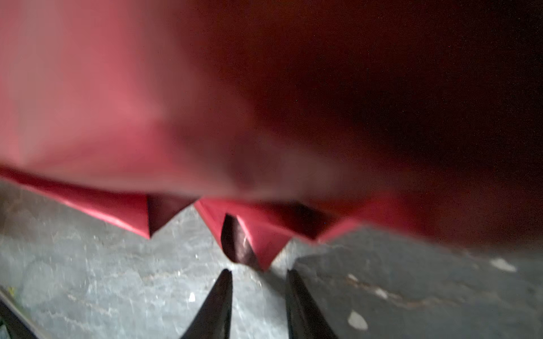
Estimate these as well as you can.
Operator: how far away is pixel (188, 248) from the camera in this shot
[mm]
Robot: 125 mm.
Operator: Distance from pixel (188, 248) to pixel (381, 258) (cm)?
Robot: 10.9 cm.
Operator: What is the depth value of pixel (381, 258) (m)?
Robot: 0.080 m.
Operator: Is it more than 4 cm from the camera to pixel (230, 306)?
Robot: Yes.
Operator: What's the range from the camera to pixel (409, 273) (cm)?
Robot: 7.7 cm.
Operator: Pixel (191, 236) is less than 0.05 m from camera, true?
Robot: No.
